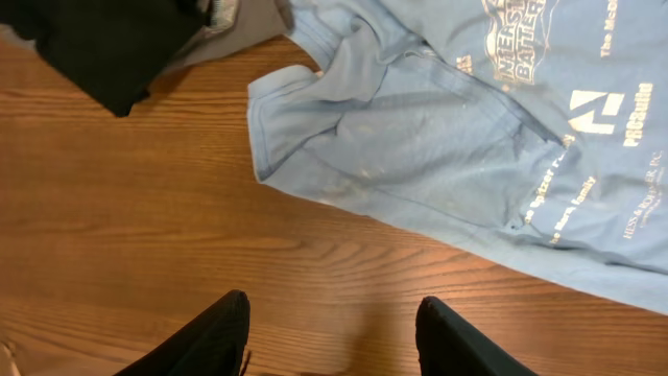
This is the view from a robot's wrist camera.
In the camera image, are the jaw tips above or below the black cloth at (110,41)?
In the camera image, the jaw tips are below the black cloth at (110,41).
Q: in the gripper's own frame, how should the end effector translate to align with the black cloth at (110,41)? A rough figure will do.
Shift it 18 cm left and 6 cm up.
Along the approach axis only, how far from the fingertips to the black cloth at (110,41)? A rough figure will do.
Approximately 22 cm.
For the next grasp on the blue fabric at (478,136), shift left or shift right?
Right, no doubt.
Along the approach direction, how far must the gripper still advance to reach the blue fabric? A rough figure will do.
Looks like 24 cm.
